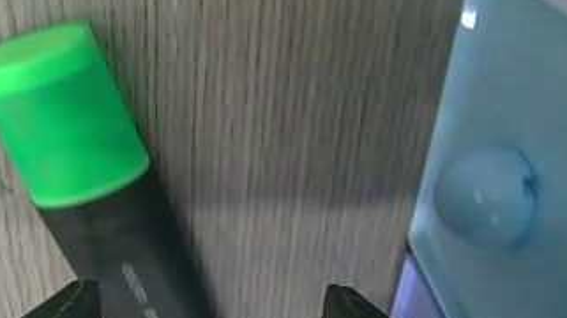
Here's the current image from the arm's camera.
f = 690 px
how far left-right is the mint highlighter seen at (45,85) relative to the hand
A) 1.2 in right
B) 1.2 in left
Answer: B) 1.2 in left
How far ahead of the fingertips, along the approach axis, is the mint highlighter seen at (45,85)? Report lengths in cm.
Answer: 2.0 cm
